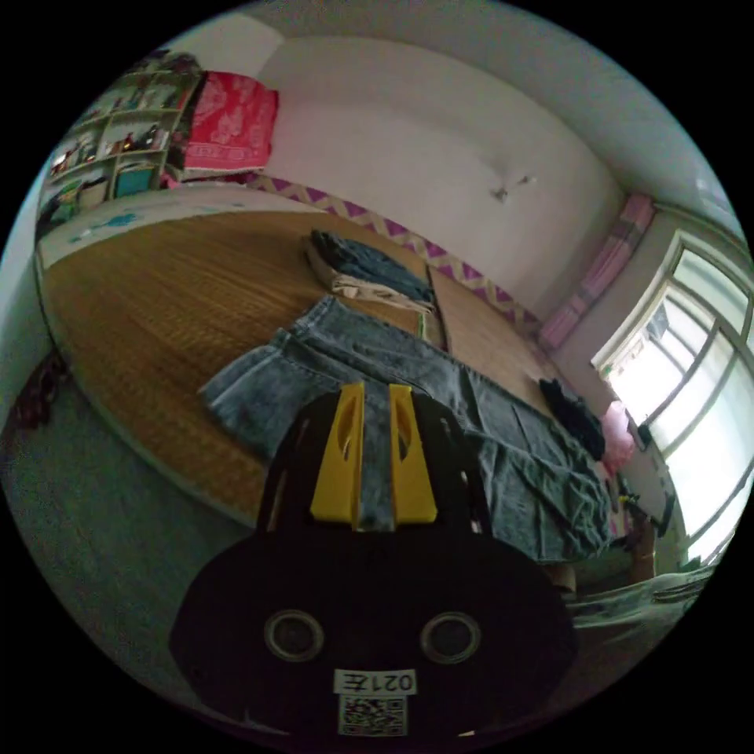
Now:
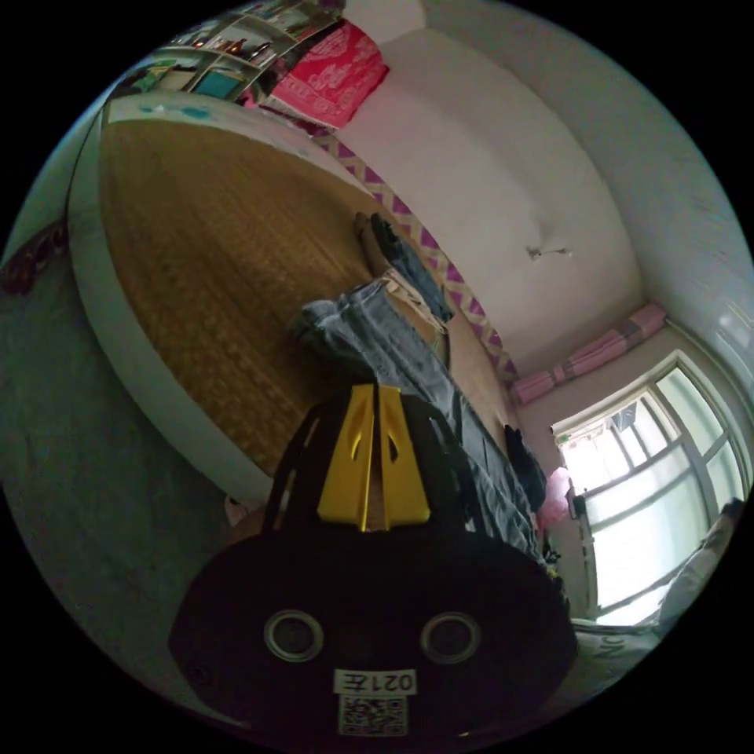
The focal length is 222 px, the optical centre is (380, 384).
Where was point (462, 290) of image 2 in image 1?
[449, 261]
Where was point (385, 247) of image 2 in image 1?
[329, 258]
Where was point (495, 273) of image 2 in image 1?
[474, 231]
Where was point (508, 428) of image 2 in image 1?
[543, 383]
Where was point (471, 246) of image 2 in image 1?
[438, 215]
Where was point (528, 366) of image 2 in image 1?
[546, 308]
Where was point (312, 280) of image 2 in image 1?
[251, 328]
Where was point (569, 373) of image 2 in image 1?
[588, 299]
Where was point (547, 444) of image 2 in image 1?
[592, 383]
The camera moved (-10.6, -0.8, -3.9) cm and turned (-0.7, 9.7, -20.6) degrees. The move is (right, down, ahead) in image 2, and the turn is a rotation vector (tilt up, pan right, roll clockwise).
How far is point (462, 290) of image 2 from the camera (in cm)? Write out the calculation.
Same point in image 1: (449, 261)
Lens distortion: too large to triangulate
Estimated depth ≈ 204.4 cm
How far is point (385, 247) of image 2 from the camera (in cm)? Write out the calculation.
Same point in image 1: (329, 258)
Lens distortion: too large to triangulate
Estimated depth ≈ 54.8 cm
